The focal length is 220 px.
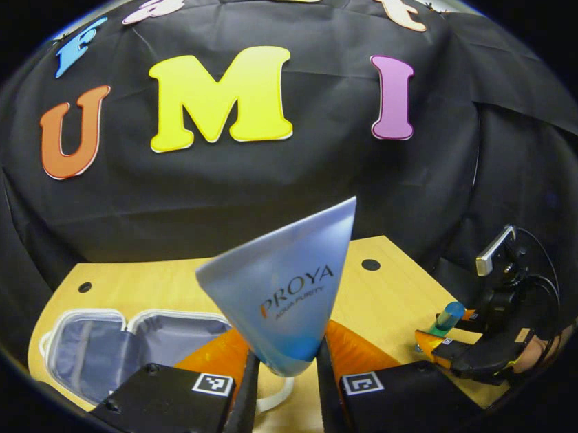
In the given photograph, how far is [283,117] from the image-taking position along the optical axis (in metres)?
0.46

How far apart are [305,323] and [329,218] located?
2.00 inches

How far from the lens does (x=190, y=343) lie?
291 millimetres

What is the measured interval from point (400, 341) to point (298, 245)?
1.327ft

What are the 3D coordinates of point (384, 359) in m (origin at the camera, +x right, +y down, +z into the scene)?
(0.045, 0.076, 0.074)

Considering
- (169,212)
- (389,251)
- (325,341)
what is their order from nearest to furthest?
1. (325,341)
2. (169,212)
3. (389,251)

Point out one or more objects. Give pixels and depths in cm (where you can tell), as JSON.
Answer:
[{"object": "frosted blue squeeze tube", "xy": [287, 291], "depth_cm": 7.0}, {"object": "small white hard-shell suitcase", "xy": [129, 346]}]

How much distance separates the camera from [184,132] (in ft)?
1.40

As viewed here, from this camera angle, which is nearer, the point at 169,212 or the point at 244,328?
the point at 244,328

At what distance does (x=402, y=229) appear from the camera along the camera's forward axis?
0.64 meters

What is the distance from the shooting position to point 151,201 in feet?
1.54

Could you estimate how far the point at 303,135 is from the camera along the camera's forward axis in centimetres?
48.7

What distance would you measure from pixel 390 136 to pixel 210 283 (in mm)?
611

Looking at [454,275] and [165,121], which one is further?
[454,275]

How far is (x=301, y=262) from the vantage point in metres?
0.07

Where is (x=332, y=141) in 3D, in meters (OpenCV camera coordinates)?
(0.107, -0.211, 0.505)

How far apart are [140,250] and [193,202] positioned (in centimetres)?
24.0

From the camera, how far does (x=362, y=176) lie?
556 mm
